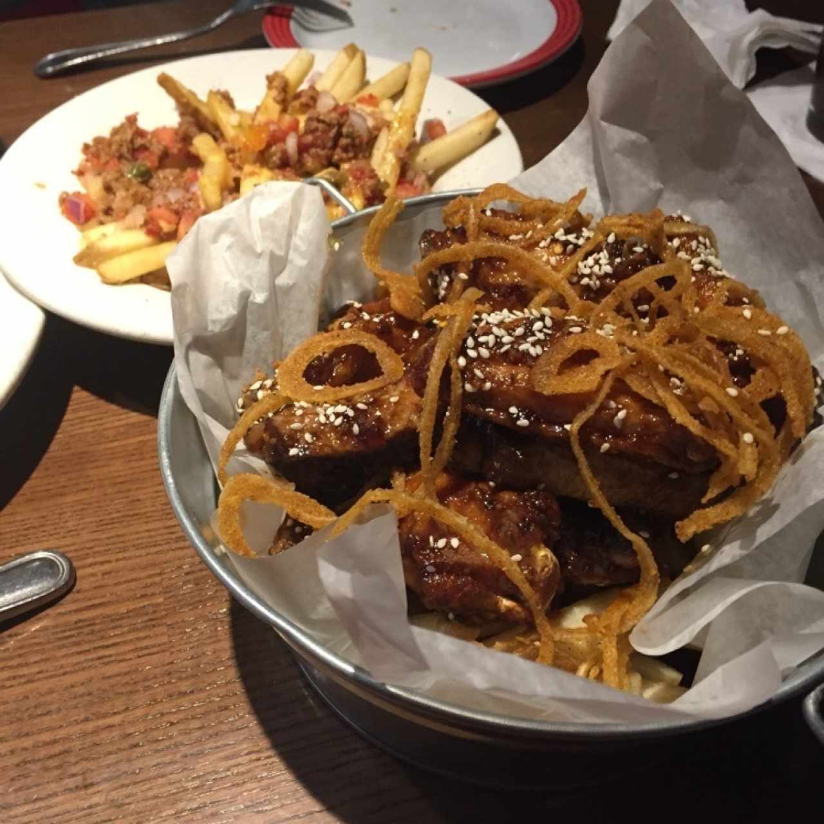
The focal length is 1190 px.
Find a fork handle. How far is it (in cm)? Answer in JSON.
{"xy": [117, 47], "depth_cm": 66.1}
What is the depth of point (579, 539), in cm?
37.1
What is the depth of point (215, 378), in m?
0.403
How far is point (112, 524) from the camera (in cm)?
43.7
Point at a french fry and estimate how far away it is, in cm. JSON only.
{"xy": [405, 118], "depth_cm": 54.9}
